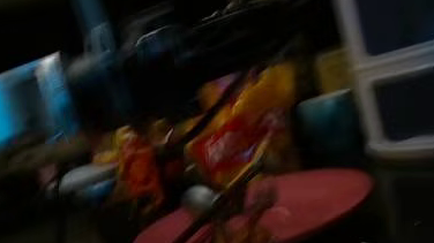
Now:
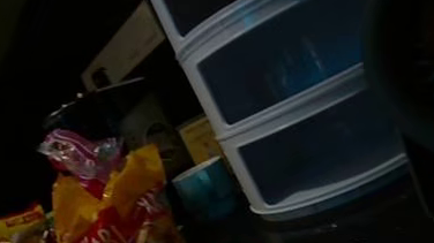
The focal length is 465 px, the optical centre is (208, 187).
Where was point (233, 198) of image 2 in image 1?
[354, 132]
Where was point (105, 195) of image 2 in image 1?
[238, 102]
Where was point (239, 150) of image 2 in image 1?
[373, 83]
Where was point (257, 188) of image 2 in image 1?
[381, 123]
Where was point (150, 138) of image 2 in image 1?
[288, 59]
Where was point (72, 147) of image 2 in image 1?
hidden
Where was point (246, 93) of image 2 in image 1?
[394, 28]
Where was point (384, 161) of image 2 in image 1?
out of view
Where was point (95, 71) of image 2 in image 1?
out of view
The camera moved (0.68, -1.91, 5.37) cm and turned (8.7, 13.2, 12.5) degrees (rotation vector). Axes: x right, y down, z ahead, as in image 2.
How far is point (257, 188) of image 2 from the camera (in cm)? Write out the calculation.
Match in image 1: (381, 123)
Lens distortion: small
Without the rotation = (381, 123) rotated by (-8.7, -13.2, -12.5) degrees = (257, 173)
Parallax in y = 173 - 188 = -15 px
Pixels from centre = 173 - 187 = -14 px
Depth = (focal length * move down - pixels from centre * move ahead) / parallax = (465 * (-1.91) - (-14) * 5.37) / (-15) = (-888.15 - (-75.18)) / (-15) = -812.97 / (-15) = 54.2 cm
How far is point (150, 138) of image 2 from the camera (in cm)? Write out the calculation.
Match in image 1: (288, 59)
Lens distortion: small
Without the rotation = (288, 59) rotated by (-8.7, -13.2, -12.5) degrees = (159, 131)
Parallax in x = 159 - 150 = 9 px, too small to triangulate
Estimated depth: about 76.4 cm
